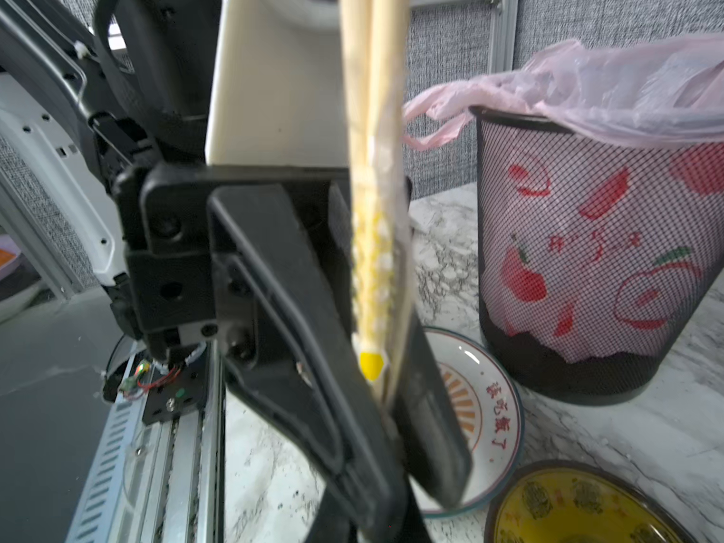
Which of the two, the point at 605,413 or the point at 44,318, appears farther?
the point at 44,318

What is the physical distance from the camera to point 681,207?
0.681ft

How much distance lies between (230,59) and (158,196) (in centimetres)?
3.8

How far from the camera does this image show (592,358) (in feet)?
0.992

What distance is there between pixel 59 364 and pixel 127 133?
49.4cm

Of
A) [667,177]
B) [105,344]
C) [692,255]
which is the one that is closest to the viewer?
[667,177]

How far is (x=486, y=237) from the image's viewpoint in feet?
1.076

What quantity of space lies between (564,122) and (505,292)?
0.170 m

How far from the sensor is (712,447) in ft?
0.928

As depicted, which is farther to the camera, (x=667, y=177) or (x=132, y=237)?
(x=667, y=177)

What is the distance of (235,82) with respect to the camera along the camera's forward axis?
0.086m

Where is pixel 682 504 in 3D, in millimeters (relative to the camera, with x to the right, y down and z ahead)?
(258, 175, 256)

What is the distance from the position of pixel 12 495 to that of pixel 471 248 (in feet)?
2.220

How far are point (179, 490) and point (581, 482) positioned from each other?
374 mm

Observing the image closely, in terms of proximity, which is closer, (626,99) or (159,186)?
(159,186)

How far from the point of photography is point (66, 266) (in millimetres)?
651

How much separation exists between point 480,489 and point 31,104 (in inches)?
19.53

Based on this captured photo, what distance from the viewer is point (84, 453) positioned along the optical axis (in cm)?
37.8

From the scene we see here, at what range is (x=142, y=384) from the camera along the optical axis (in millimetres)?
439

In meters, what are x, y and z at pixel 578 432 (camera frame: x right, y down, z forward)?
(0.212, 0.147, 0.310)

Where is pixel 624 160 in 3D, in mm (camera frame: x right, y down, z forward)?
(168, -66, 197)

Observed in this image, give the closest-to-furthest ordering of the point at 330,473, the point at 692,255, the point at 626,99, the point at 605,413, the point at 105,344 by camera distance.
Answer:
the point at 330,473, the point at 692,255, the point at 626,99, the point at 605,413, the point at 105,344

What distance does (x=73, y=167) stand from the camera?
0.310 m
